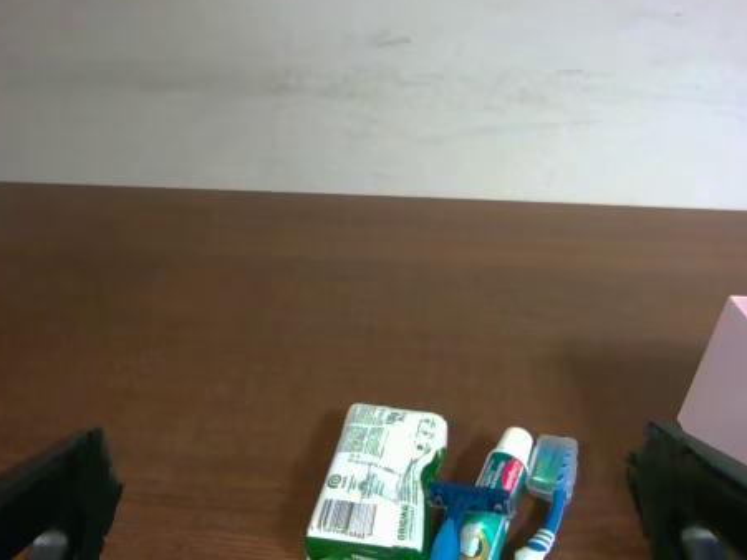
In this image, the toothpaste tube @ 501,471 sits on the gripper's right.
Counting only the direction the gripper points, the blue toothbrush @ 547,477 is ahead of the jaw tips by 130 mm.
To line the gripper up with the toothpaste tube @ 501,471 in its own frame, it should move 63 mm right and 143 mm down.
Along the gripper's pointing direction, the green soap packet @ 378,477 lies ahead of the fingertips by 114 mm.
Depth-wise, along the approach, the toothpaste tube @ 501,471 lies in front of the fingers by 128 mm.
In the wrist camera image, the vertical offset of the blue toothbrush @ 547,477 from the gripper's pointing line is 150 mm down.
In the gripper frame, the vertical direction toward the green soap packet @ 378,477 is down.
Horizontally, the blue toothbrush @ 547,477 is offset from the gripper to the right.
